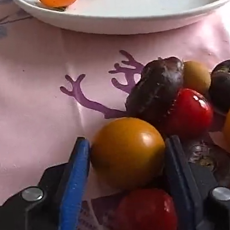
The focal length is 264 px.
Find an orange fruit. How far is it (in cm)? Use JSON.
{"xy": [128, 152], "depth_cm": 11.3}
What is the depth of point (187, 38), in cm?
22.6
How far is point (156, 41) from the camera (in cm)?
22.4
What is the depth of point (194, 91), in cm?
14.4
